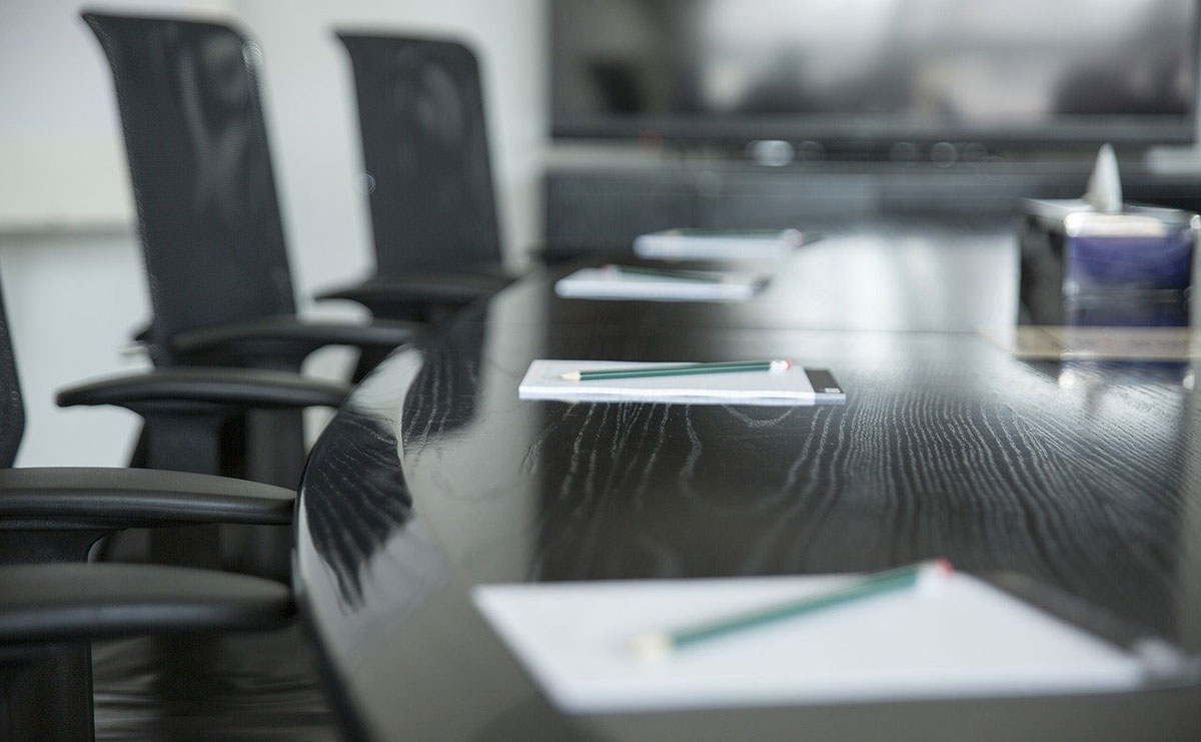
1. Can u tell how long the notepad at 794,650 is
0.35 m.
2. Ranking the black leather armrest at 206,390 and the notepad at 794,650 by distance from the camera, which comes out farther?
The black leather armrest.
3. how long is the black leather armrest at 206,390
0.26 m.
